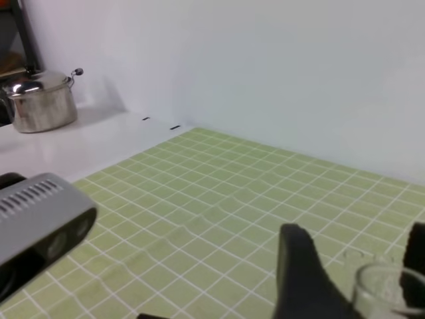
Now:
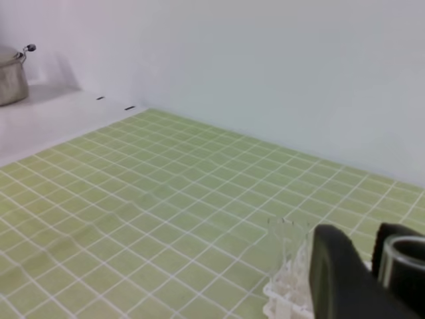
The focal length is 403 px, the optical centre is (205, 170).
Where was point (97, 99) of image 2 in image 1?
[142, 119]
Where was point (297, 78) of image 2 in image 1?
[353, 92]
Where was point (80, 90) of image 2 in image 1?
[126, 111]
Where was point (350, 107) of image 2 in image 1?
[415, 121]
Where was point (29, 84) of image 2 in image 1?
[77, 107]
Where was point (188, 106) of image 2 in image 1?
[235, 123]
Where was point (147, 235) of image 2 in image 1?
[202, 262]
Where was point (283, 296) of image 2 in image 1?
out of view
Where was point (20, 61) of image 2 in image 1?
[68, 85]
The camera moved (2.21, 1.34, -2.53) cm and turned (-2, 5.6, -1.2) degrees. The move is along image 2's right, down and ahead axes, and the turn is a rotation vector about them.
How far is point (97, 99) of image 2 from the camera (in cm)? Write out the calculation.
Match in image 1: (142, 119)
Lens distortion: small
With the camera's turn undone = (142, 119) rotated by (2, -5.6, 1.2) degrees = (102, 102)
Disparity in x = 102 − 97 = 5 px, too small to triangulate
Depth ≈ 122.0 cm
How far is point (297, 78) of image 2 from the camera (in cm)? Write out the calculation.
Match in image 1: (353, 92)
Lens distortion: small
With the camera's turn undone = (353, 92) rotated by (2, -5.6, 1.2) degrees = (312, 83)
Disparity in x = 312 − 297 = 15 px
Pixels from centre = 312 − 205 = 107 px
Depth = (focal length × move right − pixels from centre × move ahead) / disparity = (403 × 2.21 − 107 × (-2.53)) / 15 = (890.63 − (-270.71)) / 15 = 1161.34 / 15 = 77.4 cm
